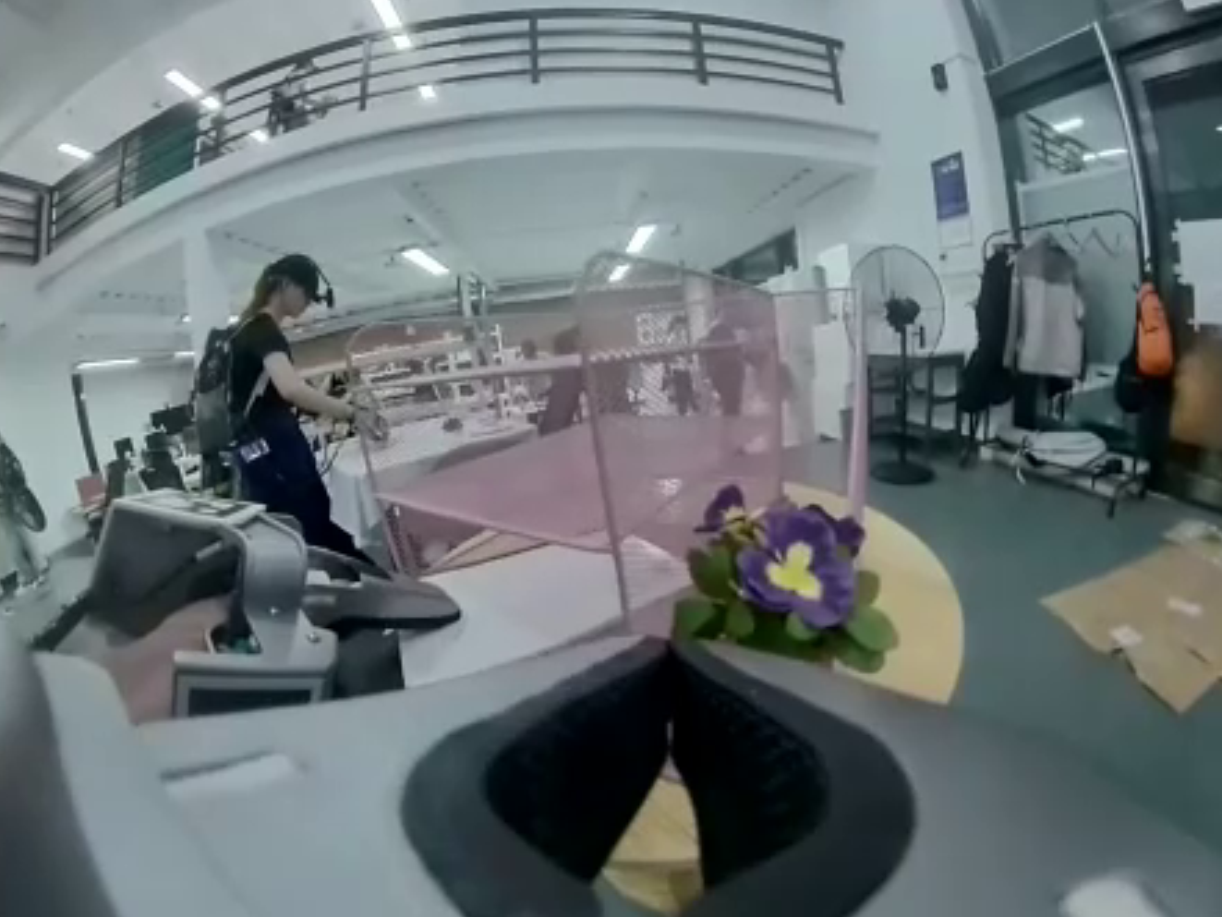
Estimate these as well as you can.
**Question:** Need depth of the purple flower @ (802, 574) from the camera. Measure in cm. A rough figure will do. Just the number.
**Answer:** 20

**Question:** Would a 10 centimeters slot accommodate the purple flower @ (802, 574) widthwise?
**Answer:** Yes.

